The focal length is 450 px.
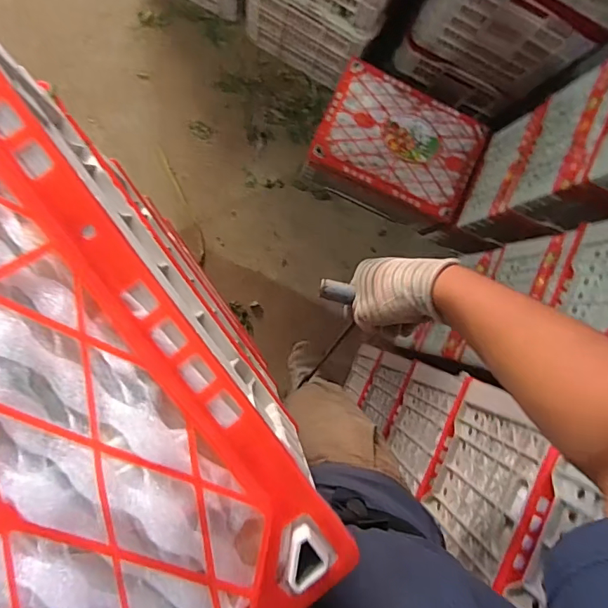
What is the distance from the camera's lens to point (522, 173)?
3.388 ft

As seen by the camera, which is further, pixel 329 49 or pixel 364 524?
pixel 329 49

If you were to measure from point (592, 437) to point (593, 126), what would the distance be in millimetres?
757

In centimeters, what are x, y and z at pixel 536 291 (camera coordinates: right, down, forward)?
(42.6, -2.4, 83.5)

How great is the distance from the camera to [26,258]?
19.5cm

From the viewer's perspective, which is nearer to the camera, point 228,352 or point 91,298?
point 91,298

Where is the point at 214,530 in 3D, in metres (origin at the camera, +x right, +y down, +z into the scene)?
(-0.041, 0.103, 0.207)

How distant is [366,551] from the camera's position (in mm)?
332

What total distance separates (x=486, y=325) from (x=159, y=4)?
1.52 metres

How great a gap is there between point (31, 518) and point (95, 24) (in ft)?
5.13

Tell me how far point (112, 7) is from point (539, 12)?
46.60 inches

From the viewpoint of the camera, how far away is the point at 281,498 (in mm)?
222

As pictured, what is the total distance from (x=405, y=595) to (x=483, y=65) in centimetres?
123.9

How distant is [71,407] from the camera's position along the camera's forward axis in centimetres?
19.0

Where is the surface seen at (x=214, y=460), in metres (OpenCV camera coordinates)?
(-0.041, 0.072, 0.210)

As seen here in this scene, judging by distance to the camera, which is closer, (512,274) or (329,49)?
(512,274)

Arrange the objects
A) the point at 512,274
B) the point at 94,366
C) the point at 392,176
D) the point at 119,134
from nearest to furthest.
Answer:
1. the point at 94,366
2. the point at 512,274
3. the point at 392,176
4. the point at 119,134

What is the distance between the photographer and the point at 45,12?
1.32 m

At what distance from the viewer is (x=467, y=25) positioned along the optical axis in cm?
104.2

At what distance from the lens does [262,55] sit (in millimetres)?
1444

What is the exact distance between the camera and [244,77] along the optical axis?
1.38m

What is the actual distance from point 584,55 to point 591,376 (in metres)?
1.05

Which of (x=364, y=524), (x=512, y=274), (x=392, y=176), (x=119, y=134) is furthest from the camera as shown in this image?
(x=119, y=134)
